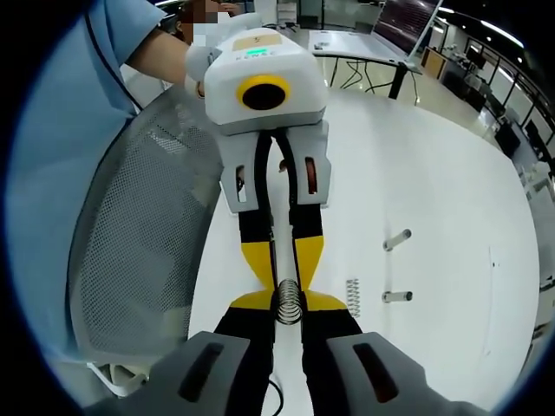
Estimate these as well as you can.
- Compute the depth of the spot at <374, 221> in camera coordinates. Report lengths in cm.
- 25.2 centimetres from the camera.
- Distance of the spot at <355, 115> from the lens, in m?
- 0.362 metres, roughly.
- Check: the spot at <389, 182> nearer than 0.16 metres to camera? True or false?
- False.
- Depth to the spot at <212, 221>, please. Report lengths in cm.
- Around 26.4 centimetres.
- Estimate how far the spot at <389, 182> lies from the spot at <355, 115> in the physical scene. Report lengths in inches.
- Estimated: 7.5 inches.
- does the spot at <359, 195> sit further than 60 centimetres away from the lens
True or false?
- False.
